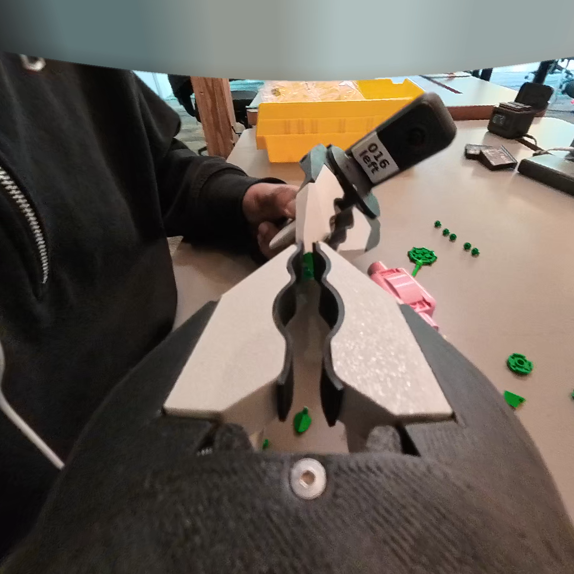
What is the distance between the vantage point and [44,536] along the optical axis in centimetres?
5.2

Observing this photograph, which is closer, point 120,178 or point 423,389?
point 423,389

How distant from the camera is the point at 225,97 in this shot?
1704 mm

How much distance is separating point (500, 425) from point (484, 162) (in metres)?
0.561

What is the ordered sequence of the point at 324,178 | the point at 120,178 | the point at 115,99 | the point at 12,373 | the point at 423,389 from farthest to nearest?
the point at 120,178, the point at 115,99, the point at 324,178, the point at 12,373, the point at 423,389

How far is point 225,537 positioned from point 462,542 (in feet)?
0.112

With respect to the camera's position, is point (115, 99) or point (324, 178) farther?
point (115, 99)

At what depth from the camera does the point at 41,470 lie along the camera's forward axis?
0.173m

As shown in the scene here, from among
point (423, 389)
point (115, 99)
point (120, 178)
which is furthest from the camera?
point (120, 178)

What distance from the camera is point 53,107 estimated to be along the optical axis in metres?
0.198

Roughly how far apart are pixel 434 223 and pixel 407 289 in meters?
0.199

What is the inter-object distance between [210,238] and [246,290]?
280 millimetres

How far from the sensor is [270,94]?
57.9cm

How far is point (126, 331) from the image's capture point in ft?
0.773

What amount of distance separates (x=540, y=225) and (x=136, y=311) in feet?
1.472

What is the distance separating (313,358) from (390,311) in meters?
0.153

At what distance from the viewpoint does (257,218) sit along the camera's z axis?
287mm

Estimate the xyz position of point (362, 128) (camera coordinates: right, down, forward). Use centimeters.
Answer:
(12.7, -26.6, 47.9)

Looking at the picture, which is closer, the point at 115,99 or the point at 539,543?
the point at 539,543

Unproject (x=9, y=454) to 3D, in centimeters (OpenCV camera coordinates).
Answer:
(-13.2, 8.0, 16.0)

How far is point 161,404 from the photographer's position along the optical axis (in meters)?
0.069

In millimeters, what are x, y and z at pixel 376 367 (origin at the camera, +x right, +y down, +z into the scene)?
(22, 20, 73)

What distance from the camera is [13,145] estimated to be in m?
0.167
